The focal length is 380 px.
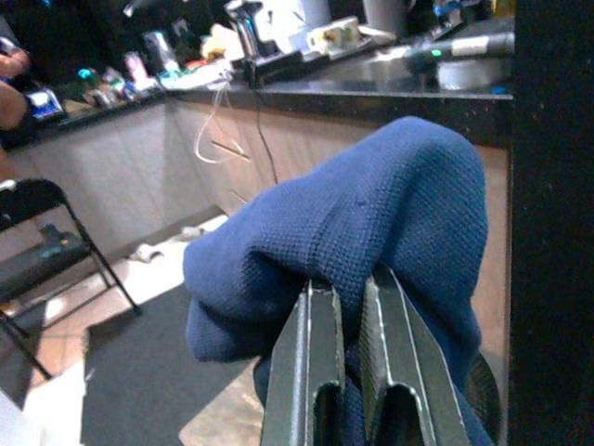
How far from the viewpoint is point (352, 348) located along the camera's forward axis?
3.57 inches

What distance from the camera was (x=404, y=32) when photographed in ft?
3.416

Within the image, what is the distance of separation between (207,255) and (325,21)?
130.3cm

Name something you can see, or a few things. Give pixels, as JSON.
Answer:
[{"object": "folding chair", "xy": [45, 250]}]

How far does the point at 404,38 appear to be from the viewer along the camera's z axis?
105.1 cm

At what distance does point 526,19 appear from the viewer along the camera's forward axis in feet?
1.077

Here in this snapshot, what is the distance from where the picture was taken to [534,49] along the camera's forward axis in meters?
0.329

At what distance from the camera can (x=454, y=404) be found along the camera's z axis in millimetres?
64

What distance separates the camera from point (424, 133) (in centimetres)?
10.2

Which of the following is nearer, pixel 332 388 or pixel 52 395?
pixel 332 388

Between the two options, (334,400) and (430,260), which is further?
(430,260)

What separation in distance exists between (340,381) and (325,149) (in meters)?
0.756

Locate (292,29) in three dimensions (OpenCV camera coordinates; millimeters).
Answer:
(-29, -658, 1302)

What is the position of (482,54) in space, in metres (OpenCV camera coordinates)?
(0.195, -0.181, 0.411)

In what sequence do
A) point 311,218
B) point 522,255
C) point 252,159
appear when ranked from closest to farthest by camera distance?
1. point 311,218
2. point 522,255
3. point 252,159

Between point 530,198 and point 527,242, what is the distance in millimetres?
53

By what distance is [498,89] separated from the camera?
1.357ft

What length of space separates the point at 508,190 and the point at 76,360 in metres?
1.498
